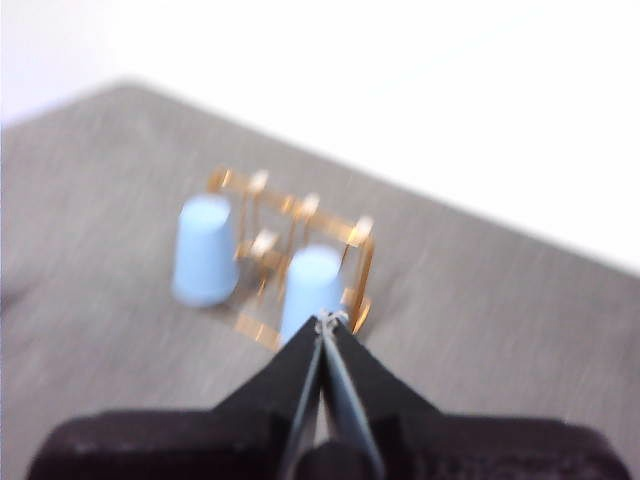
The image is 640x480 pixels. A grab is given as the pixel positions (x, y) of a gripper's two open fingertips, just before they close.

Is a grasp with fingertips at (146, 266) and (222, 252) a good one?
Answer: No

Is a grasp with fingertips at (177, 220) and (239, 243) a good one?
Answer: Yes

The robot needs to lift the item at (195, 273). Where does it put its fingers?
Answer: [[170, 240], [242, 235]]

